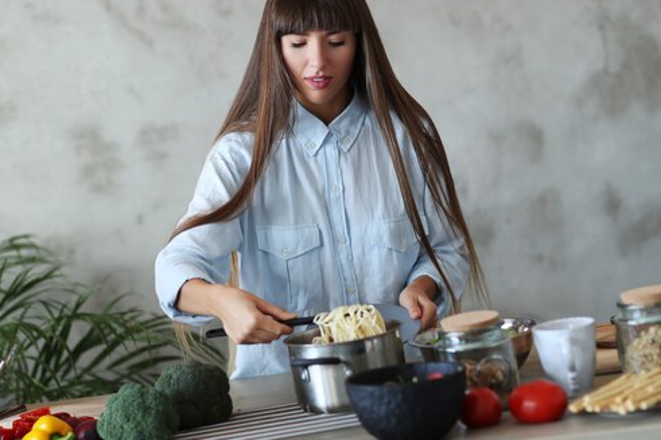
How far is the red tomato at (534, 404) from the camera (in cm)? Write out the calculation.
Opposite edges: (508, 401), (568, 401)
Physical span ≈ 10.2 cm
Span in the image = 568 − 508 = 60 px
Focal length ≈ 1150 px
Depth = focal length × physical span ÷ span in the image = 1150 × 10.2 ÷ 60 = 195.5 cm
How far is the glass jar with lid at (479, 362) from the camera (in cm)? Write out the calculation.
Opposite edges: (496, 311), (496, 395)
Physical span ≈ 15.6 cm
Span in the image = 395 − 311 = 84 px
Depth = focal length × physical span ÷ span in the image = 1150 × 15.6 ÷ 84 = 213.6 cm
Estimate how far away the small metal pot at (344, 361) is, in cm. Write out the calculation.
Opposite edges: (288, 359), (405, 359)
Physical span ≈ 22.4 cm
Span in the image = 405 − 288 = 117 px
Depth = focal length × physical span ÷ span in the image = 1150 × 22.4 ÷ 117 = 220.2 cm
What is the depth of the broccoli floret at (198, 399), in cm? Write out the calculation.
Opposite edges: (155, 386), (230, 386)
Physical span ≈ 15.2 cm
Span in the image = 230 − 155 = 75 px
Depth = focal length × physical span ÷ span in the image = 1150 × 15.2 ÷ 75 = 233.1 cm
